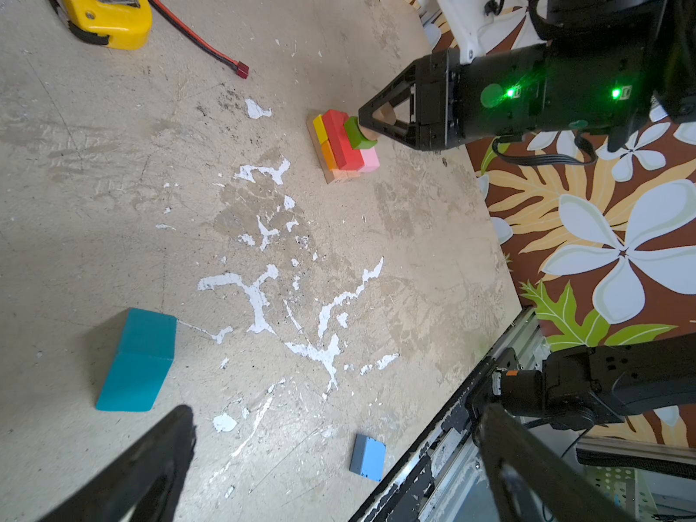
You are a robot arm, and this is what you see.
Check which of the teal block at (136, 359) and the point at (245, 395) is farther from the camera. the point at (245, 395)
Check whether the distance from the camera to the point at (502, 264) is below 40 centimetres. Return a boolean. false
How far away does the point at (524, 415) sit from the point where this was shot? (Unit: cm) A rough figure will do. ~44 centimetres
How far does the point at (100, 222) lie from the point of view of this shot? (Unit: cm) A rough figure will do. ~19 centimetres
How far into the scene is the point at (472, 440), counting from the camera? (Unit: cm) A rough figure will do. ~41 centimetres
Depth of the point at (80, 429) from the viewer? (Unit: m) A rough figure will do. ~0.16 metres
